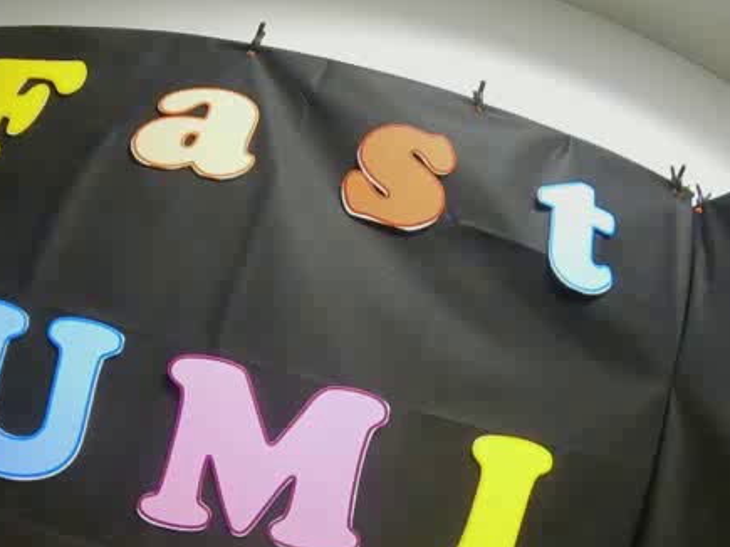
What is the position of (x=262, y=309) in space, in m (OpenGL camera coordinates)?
(-0.159, -0.061, -0.847)

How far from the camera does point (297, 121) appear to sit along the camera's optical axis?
3.347 feet

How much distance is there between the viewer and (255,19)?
1.313m

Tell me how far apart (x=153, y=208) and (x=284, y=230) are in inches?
9.13

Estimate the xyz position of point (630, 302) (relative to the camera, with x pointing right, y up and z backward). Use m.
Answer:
(0.523, -0.046, -1.005)

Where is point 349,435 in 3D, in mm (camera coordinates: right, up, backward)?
(-23, -275, -786)

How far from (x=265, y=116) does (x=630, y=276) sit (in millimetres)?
796

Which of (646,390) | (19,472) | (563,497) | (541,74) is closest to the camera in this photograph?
(19,472)

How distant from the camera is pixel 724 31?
63.55 inches

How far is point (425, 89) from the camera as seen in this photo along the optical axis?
3.722 ft

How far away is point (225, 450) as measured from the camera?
74.5 centimetres

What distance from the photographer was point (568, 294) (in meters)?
0.978

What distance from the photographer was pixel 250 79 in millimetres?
1052

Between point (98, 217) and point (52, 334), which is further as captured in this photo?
point (98, 217)

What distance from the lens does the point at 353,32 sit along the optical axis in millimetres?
1352

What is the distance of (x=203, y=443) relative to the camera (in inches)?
29.26

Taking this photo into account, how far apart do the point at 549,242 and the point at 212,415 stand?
2.301 ft

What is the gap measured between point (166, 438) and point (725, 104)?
214.6 cm

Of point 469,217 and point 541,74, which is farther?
point 541,74

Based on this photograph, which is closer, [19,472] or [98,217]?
[19,472]

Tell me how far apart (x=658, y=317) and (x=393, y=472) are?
2.151 feet

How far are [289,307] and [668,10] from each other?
1.982 m

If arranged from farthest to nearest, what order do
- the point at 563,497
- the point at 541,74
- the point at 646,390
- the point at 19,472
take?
the point at 541,74, the point at 646,390, the point at 563,497, the point at 19,472
